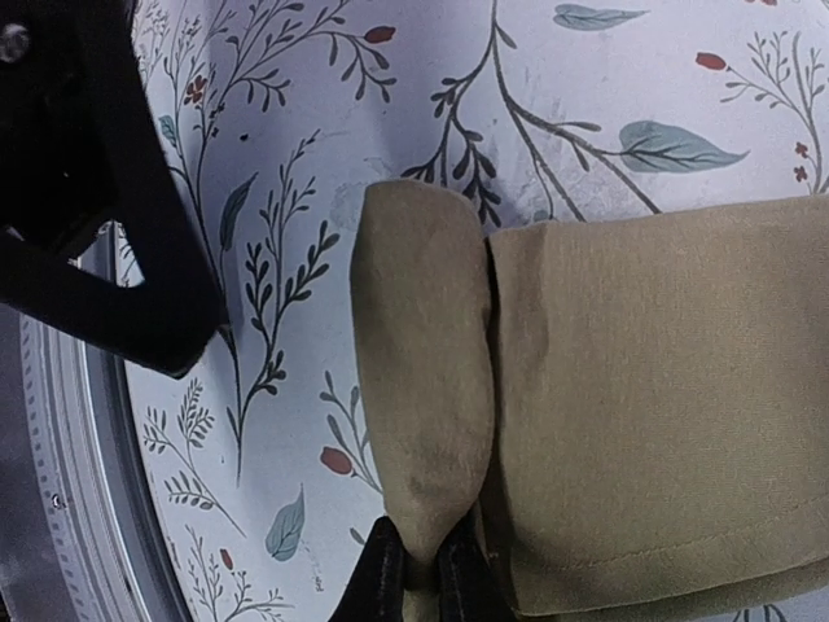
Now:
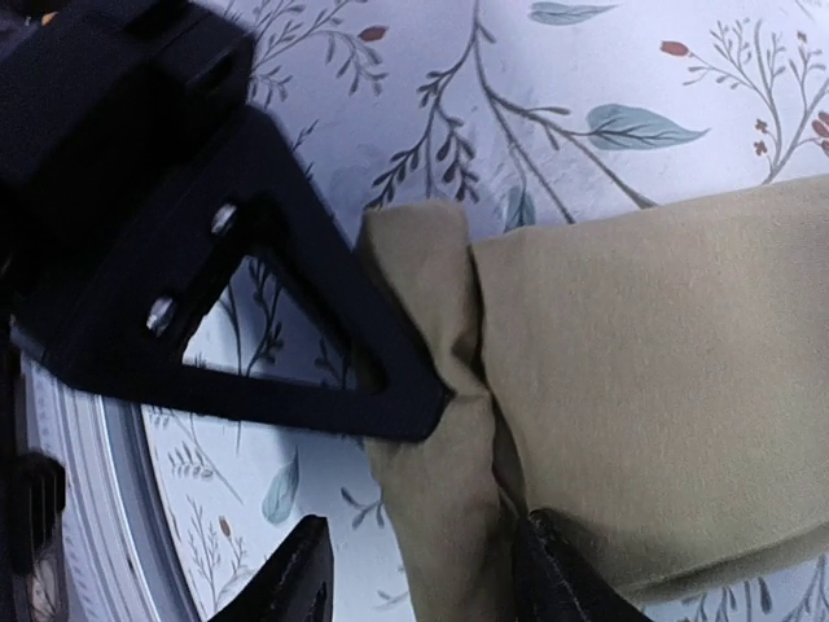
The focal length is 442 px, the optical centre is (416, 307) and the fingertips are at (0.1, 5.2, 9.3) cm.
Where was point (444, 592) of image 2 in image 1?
out of view
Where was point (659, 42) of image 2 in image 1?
[695, 53]
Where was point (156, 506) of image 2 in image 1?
[154, 532]
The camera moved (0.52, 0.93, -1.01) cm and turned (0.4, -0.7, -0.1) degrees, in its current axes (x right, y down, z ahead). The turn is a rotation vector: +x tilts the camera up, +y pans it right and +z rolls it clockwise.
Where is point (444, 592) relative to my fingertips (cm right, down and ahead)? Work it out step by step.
Same point in image 1: out of view, so can't triangulate
Depth by eye ≈ 9.3 cm
Right of the camera ≈ 0.7 cm
Down from the camera ≈ 7.0 cm
From the fingertips = (right, down, depth) - fingertips = (0.7, 7.0, 9.3) - (0.1, 5.2, 9.3) = (0.6, 1.8, 0.0) cm
Between the fingers? maybe
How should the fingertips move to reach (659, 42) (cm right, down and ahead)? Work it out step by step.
Same point in image 1: (695, 53)
Lens distortion: too large to triangulate
Depth by eye ≈ 9.5 cm
Right of the camera ≈ 6.8 cm
Down from the camera ≈ -7.4 cm
From the fingertips = (right, down, depth) - fingertips = (6.8, -7.4, 9.5) - (0.1, 5.2, 9.3) = (6.7, -12.6, 0.2) cm
Between the fingers? no
